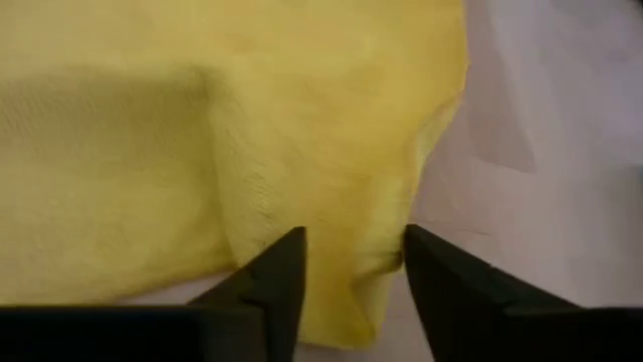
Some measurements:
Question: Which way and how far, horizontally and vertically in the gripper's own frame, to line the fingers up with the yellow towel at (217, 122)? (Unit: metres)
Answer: Left by 0.055 m, then up by 0.032 m

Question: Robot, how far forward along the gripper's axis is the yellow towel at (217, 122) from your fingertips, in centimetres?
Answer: 4.1 cm

